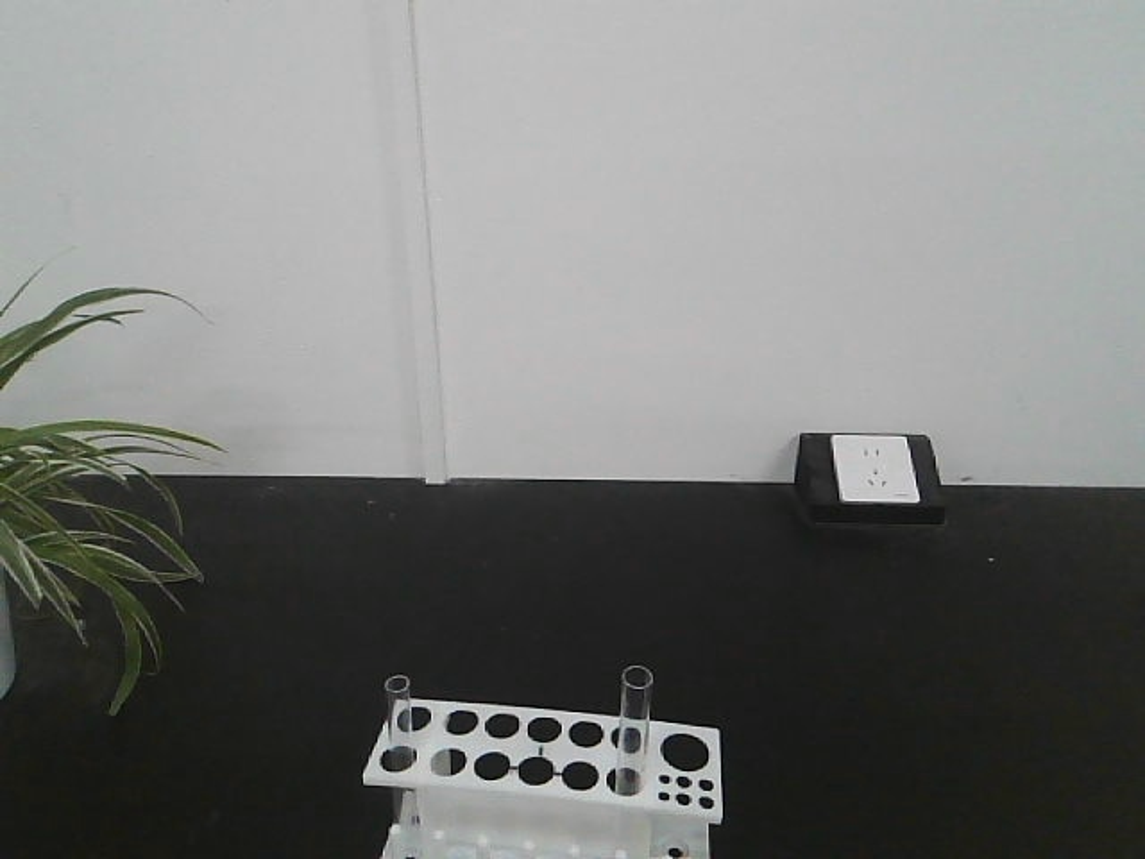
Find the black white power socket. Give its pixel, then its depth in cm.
(843, 478), 98.7 cm
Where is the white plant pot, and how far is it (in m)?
(6, 584), 0.705 m
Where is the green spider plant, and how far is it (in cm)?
(72, 491), 80.4 cm
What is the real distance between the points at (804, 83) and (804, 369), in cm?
30.5
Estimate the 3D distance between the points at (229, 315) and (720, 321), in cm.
55.8
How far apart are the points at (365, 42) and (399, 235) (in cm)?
19.2
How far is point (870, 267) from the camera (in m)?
0.956
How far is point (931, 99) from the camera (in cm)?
88.2
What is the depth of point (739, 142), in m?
0.905
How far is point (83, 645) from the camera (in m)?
0.802
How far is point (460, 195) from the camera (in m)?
0.934
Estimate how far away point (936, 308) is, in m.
0.975
